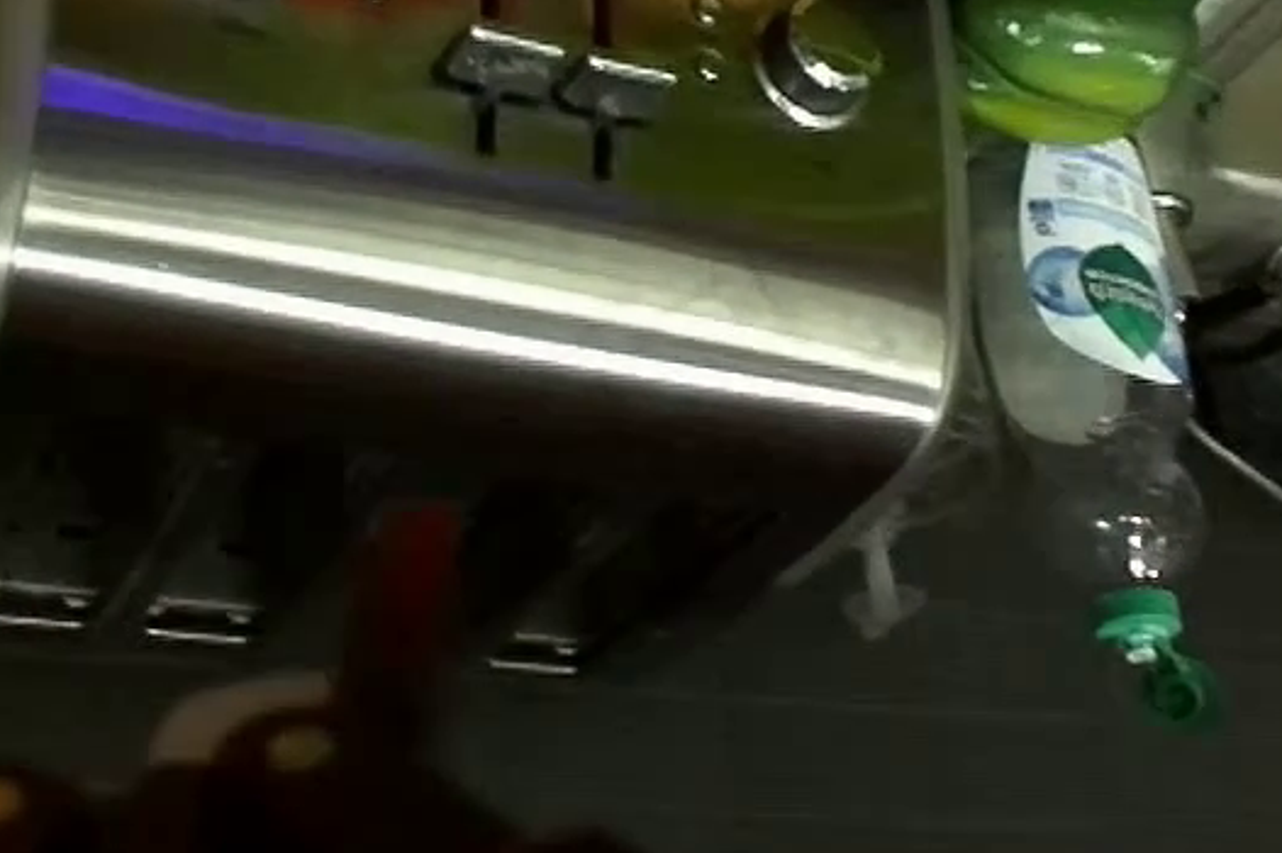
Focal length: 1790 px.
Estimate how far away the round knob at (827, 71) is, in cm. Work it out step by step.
Physical size ~ 3.4 cm
Edge pixels: (762, 31), (866, 95)
Apparent size = sqrt((866 - 762)**2 + (95 - 31)**2) = 122 px
Depth = focal length * physical size / apparent size = 1790 * 3.4 / 122 = 49.9 cm
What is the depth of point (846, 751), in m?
0.719
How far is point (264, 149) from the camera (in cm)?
43.2
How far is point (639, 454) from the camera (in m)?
0.488
